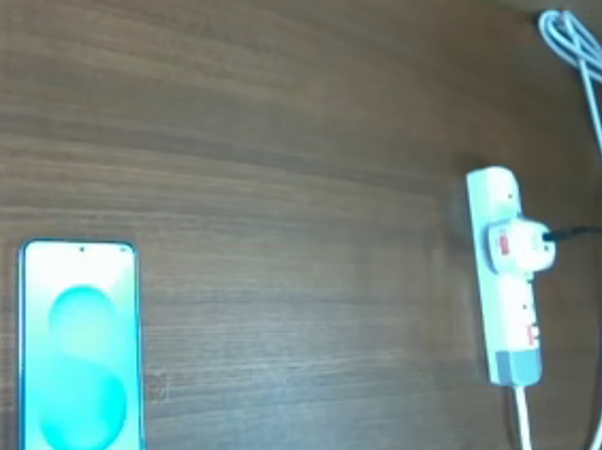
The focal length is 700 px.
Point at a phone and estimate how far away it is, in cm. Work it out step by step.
Location: (80, 391)
Edge pixels: (20, 377), (139, 377)
Span in the image = 139 − 20 = 119 px
Real span ≈ 6.7 cm
Distance from the camera = focal length × real span / span in the image = 700 × 6.7 / 119 = 39.4 cm
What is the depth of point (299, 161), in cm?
53.5
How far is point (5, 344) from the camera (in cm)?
36.9
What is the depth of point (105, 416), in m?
0.39
